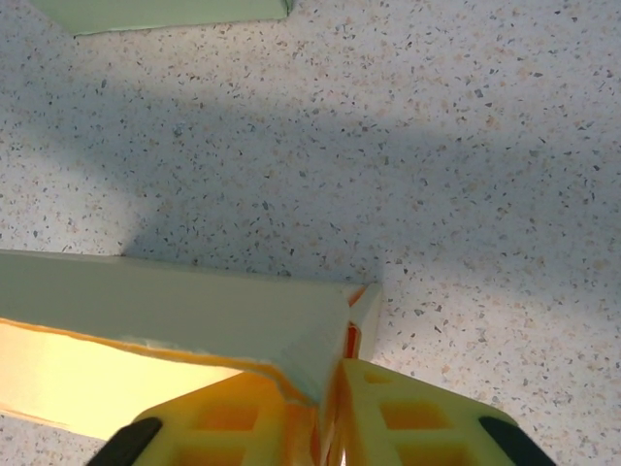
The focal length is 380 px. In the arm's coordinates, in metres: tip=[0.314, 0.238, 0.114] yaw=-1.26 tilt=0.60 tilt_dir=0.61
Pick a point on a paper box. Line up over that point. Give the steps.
Paper box: pixel (81, 16)
Spot straight below the gripper: (317, 378)
Gap right in the image ≈ -0.158 m
Gap up in the image ≈ 0.181 m
Image right, in the arm's axes = (cos(yaw), sin(yaw)) = (cos(-1.26), sin(-1.26)) = (0.306, -0.952)
Image up, in the arm's axes = (-sin(yaw), cos(yaw)) = (0.952, 0.306)
Move = gap right * image right + gap up * image up = -0.158 * (0.306, -0.952) + 0.181 * (0.952, 0.306) = (0.124, 0.206) m
Target = tip + move = (0.314, 0.238) + (0.124, 0.206) = (0.438, 0.444) m
Distance to move = sqrt(0.124^2 + 0.206^2) = 0.240 m
Lined up before moving (within 0.02 m)? 0.240 >= 0.02, so no
